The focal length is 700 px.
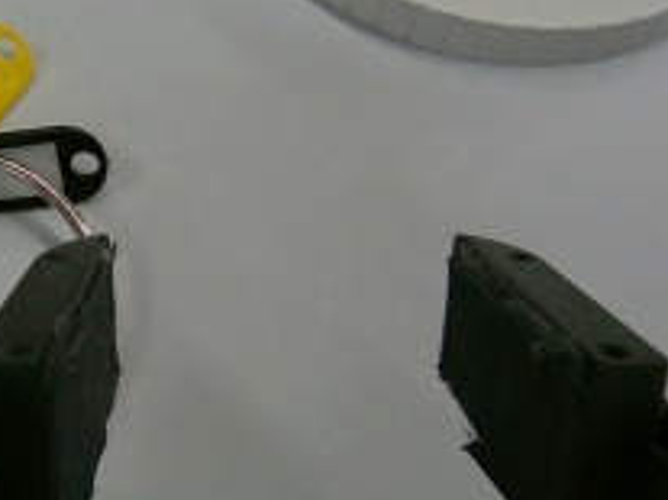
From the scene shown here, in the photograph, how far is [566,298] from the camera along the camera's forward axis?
0.087m

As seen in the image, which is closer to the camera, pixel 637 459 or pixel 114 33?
pixel 637 459

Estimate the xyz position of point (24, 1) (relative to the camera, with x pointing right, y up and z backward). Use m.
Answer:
(-0.093, 0.075, -0.199)

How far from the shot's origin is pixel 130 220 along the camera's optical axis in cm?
17.6

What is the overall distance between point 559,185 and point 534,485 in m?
0.133

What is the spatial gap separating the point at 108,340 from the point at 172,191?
0.096 meters

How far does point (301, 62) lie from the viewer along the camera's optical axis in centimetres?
20.5

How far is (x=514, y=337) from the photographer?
0.281 feet

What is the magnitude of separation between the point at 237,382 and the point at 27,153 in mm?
75

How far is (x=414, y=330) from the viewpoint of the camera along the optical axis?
0.177 m

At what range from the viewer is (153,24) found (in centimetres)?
20.3

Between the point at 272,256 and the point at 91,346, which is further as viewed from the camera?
the point at 272,256

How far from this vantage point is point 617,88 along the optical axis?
8.58 inches

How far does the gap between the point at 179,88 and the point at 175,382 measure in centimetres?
8.4

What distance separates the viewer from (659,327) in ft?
0.619

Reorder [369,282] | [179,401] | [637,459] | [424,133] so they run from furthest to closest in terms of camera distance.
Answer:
[424,133] > [369,282] > [179,401] > [637,459]

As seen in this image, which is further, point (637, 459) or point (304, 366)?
point (304, 366)

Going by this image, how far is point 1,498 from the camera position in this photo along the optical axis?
6.7 centimetres

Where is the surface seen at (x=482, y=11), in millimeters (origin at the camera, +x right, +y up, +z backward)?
(40, 67, -205)

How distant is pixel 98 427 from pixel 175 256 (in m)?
0.094

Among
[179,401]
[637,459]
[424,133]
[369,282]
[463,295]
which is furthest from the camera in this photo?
[424,133]

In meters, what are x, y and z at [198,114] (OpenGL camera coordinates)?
(-0.038, 0.038, -0.193)

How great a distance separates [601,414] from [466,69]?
0.155m
